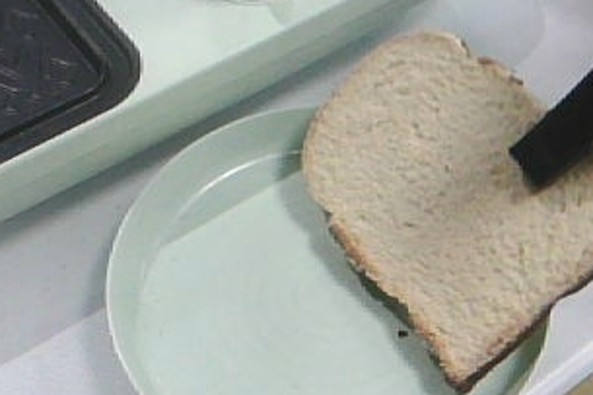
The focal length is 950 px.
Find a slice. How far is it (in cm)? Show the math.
Position in the image: (436, 216)
Edges: (361, 272), (544, 112)
Size in the image = √((544 − 361)² + (272 − 112)²) = 243 px
Physical size ≈ 10.7 cm
Distance from the camera = focal length × physical size ÷ size in the image = 950 × 10.7 ÷ 243 = 41.8 cm
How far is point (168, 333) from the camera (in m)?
0.397
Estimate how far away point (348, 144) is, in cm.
41.9
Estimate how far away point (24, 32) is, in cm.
41.6
